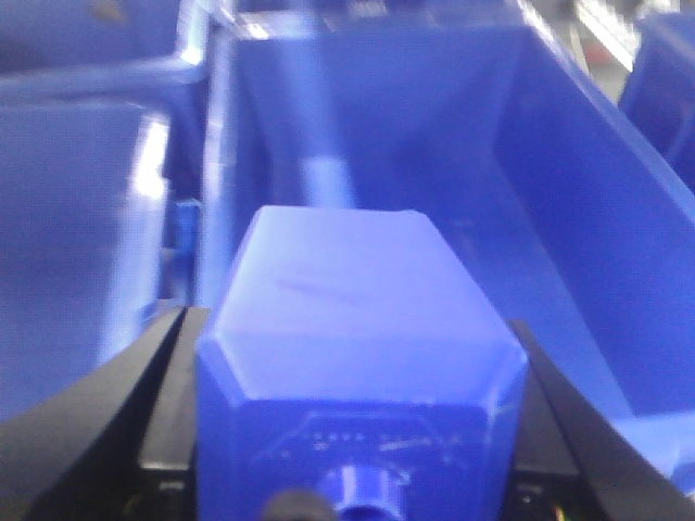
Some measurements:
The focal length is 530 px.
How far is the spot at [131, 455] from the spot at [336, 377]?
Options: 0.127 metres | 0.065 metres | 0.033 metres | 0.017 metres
0.033 metres
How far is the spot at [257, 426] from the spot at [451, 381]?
0.025 metres.
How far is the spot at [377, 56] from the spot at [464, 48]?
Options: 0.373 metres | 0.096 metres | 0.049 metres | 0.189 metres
0.096 metres
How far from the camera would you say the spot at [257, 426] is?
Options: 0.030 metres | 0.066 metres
0.066 metres
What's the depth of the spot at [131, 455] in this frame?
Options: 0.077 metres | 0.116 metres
0.077 metres
